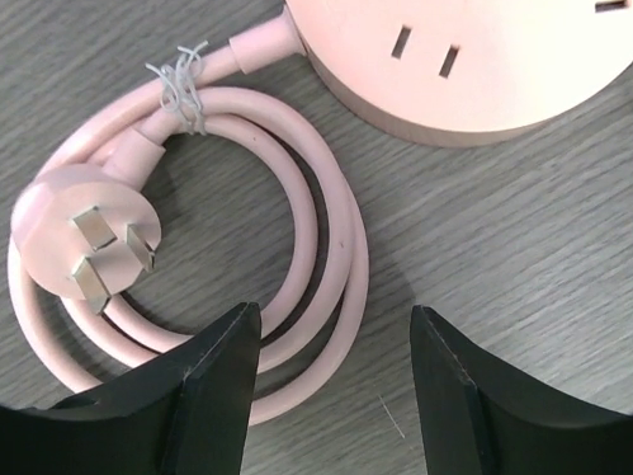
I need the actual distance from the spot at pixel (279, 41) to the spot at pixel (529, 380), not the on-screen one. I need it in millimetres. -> Roughly 114 mm in a straight line.
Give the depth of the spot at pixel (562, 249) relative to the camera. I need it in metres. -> Maybe 0.152 m.
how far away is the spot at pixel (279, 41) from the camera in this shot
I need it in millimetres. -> Its depth is about 148 mm.
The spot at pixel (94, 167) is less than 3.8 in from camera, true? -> no
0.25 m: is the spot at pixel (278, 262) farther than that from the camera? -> no
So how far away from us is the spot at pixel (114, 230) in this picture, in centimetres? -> The depth is 14.1 cm.
